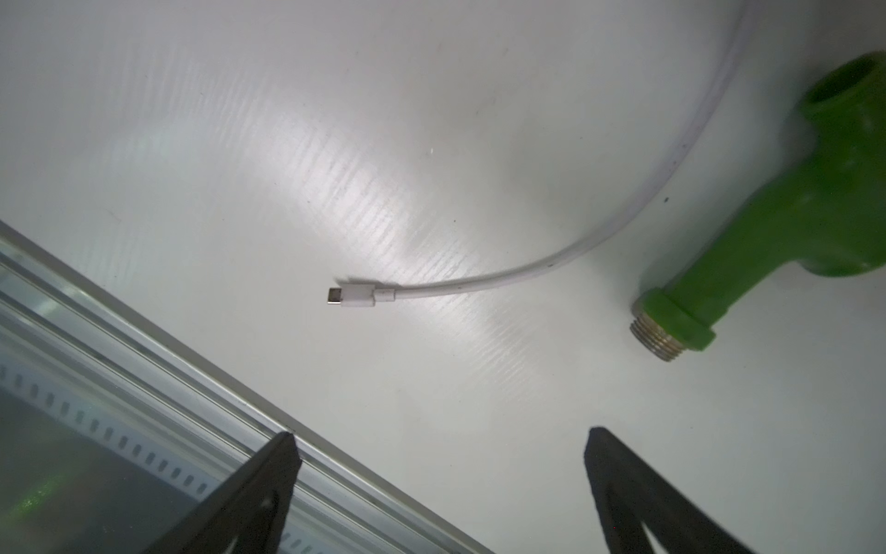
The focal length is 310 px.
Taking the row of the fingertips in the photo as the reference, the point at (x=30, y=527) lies below it.
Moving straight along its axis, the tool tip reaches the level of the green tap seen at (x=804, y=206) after 1.5 inches.
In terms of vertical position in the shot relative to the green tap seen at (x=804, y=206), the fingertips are further down.
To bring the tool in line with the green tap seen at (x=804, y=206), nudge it right.
